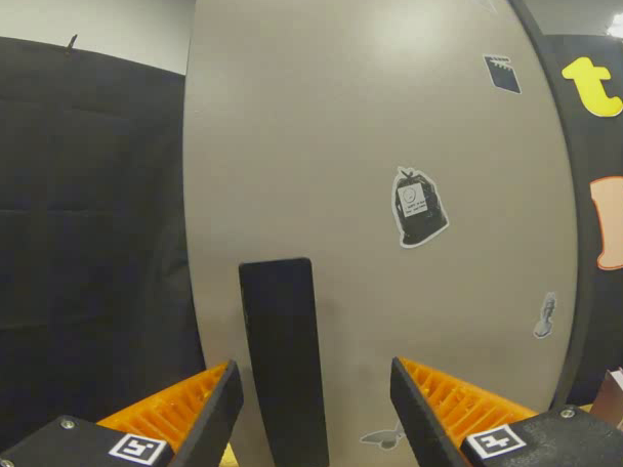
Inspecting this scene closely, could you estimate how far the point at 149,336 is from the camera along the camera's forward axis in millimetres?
906

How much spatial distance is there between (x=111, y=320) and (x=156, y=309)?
0.159 meters

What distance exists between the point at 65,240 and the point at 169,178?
1.409ft

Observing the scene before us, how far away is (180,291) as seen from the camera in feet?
3.353

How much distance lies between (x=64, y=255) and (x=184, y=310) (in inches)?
17.49

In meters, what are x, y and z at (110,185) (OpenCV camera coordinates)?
(-0.597, -0.156, 0.859)

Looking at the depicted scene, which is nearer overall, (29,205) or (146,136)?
(29,205)

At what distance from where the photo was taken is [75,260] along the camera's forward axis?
2.466 feet

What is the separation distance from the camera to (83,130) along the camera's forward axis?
777 millimetres

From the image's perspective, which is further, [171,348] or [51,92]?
[171,348]

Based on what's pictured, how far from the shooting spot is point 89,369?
0.722m

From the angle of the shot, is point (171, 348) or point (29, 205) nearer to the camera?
point (29, 205)

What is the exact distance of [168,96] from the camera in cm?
104.1

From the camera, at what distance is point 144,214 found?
954mm

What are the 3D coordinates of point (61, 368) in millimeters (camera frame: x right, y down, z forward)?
(-679, 428, 651)

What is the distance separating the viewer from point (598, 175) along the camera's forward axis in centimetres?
68.3

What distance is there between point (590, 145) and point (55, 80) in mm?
1598

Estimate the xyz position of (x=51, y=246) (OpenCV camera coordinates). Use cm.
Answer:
(-68.9, 4.6, 69.6)

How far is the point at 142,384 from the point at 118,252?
0.475m

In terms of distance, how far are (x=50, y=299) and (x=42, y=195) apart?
12.49 inches

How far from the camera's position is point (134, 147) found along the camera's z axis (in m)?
0.933
